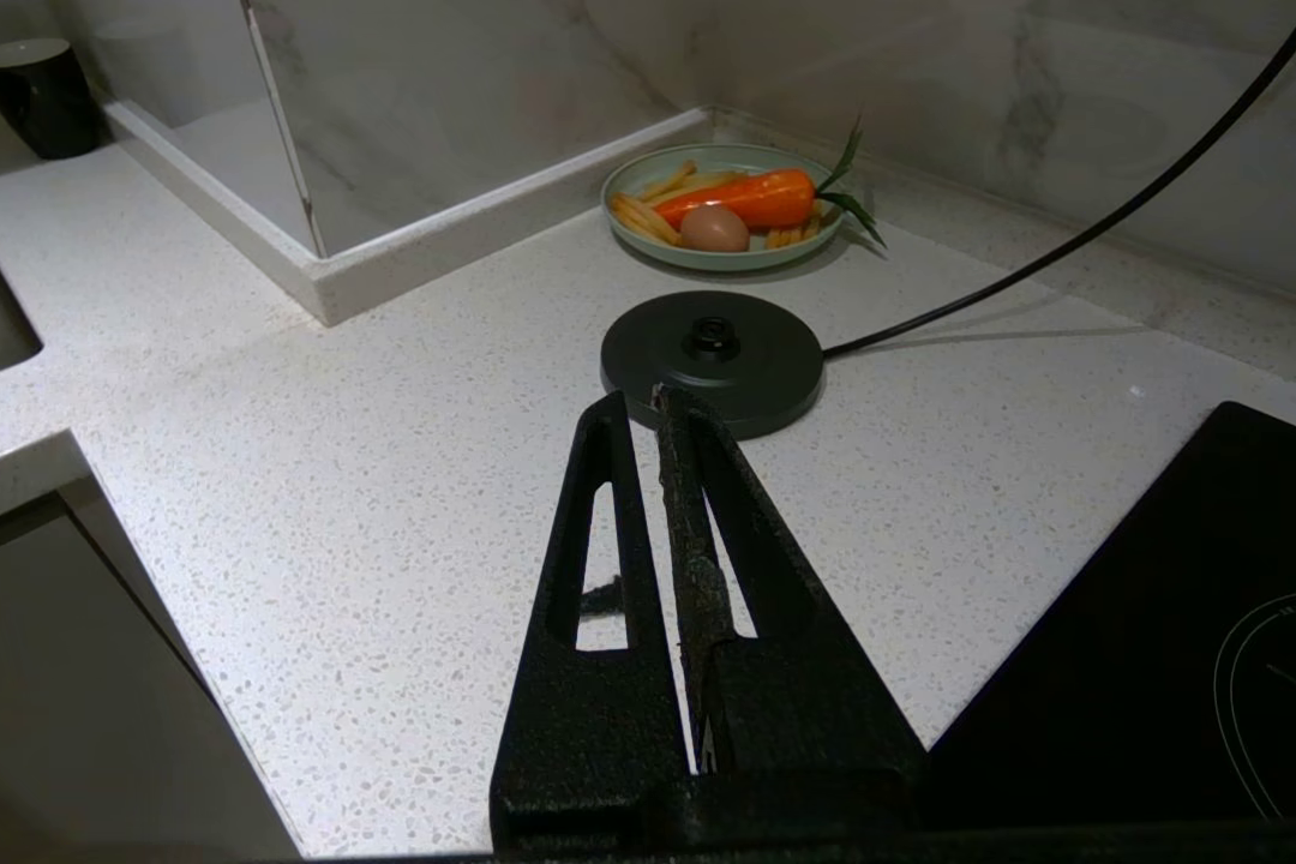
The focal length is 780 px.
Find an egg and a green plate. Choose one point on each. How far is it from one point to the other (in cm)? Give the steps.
Egg: at (717, 232), depth ≈ 56.4 cm
Green plate: at (723, 157), depth ≈ 65.6 cm
Offset across the image ≈ 8.9 cm
Depth offset = 65.6 - 56.4 = 9.2 cm
Straight-line distance = √(offset across the image² + depth offset²) = √(8.9² + 9.2²) = 12.8 cm
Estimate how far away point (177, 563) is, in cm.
40.7
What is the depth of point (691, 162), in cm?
66.6
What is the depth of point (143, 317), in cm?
57.8
